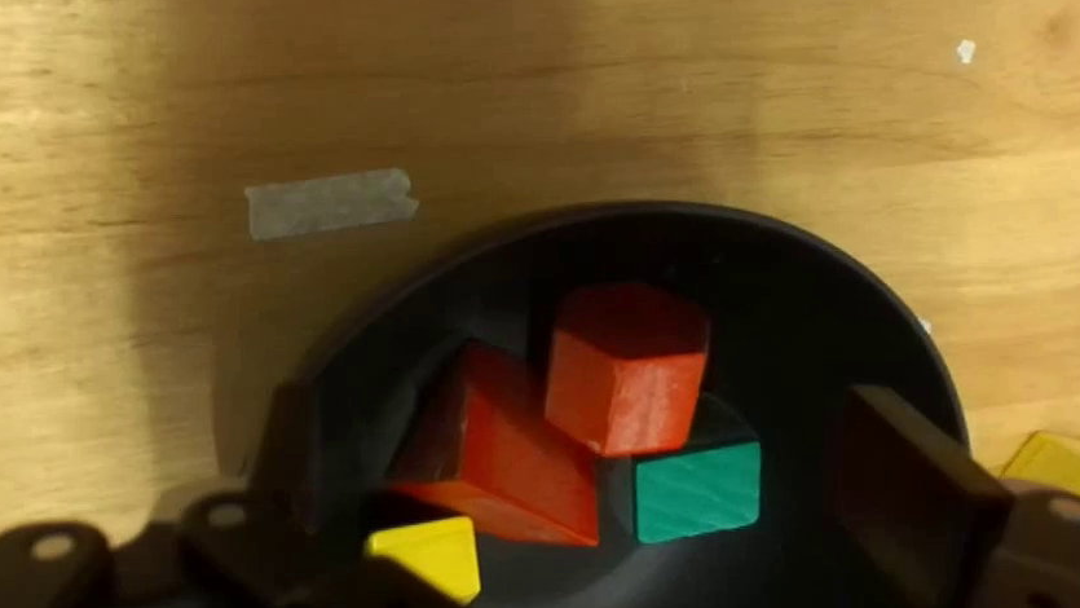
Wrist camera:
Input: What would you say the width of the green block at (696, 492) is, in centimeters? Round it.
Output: That'd be about 3 centimeters.
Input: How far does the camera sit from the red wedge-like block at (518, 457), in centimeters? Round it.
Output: 22 centimeters, roughly.
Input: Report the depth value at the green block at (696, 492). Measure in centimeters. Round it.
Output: It's 23 centimeters away.
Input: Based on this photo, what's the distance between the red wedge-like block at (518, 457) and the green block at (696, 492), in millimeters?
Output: Approximately 47 millimeters.
